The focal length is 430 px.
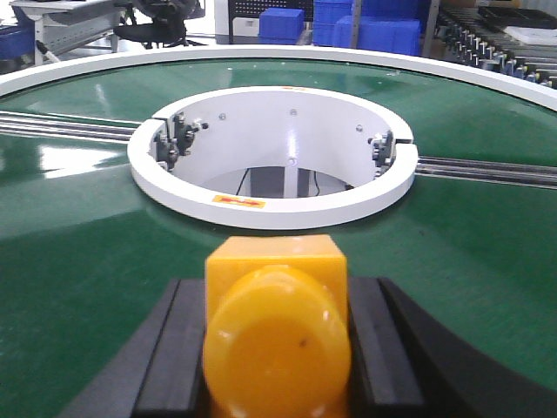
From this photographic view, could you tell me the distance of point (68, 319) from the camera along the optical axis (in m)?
0.504

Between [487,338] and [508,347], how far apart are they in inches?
0.88

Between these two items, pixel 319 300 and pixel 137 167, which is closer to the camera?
pixel 319 300

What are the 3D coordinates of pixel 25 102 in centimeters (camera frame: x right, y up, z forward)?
(-66.5, 24.8, 114.1)

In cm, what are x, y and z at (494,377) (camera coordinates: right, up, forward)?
(3.8, -3.1, 7.5)

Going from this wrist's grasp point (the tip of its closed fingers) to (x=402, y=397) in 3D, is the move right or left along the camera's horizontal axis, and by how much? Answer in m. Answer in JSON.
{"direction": "right", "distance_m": 0.027}

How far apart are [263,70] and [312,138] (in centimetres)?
42.8

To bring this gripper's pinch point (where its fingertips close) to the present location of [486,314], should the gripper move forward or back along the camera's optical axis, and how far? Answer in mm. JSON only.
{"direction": "forward", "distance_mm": 407}

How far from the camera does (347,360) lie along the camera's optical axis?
0.301ft

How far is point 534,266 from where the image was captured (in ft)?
1.995

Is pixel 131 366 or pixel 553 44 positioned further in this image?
pixel 553 44

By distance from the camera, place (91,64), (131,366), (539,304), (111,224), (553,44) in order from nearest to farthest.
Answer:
1. (131,366)
2. (539,304)
3. (111,224)
4. (91,64)
5. (553,44)

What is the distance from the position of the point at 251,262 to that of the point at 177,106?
3.229ft

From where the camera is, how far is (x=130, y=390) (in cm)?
7.3

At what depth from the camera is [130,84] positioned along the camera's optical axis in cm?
130.5

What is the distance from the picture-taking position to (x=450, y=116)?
1.137m

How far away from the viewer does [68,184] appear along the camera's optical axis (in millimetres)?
777

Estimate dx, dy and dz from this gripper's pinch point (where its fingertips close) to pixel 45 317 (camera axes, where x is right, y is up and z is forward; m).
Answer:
(-0.271, -0.111, 0.384)

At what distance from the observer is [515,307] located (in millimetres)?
539

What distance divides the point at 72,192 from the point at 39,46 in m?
3.229

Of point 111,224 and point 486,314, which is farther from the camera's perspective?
point 111,224

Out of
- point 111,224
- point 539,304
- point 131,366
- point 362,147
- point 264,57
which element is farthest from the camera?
point 264,57

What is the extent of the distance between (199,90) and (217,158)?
0.871 ft

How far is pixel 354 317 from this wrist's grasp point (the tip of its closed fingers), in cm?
2.4

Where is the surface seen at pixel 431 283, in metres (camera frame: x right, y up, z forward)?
(0.202, -0.116, 0.573)

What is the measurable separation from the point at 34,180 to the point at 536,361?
2.641ft

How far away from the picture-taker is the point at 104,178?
800mm
